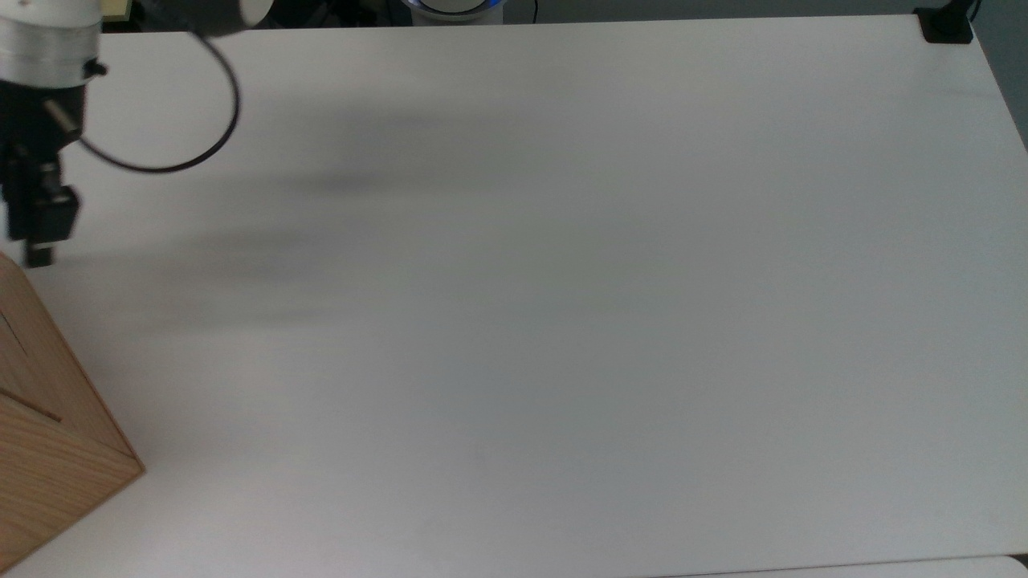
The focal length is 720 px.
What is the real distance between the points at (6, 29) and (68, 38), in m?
0.04
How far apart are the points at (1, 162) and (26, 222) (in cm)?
5.2
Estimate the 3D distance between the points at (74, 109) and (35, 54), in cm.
5.8
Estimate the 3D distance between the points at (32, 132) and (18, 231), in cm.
14.8
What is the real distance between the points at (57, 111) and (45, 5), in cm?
8.5
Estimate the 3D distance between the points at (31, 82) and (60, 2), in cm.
6.2
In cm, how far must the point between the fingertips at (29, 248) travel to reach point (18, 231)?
2.0
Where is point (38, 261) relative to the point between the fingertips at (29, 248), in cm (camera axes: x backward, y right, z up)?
2.2, 2.3, -1.2
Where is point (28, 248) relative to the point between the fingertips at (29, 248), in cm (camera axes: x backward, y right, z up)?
2.8, 1.9, -0.2
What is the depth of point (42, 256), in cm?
61.3
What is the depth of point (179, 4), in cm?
53.9
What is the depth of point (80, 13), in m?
0.50
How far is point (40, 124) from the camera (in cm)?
53.4
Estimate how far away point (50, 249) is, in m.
0.61
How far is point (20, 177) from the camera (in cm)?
56.5
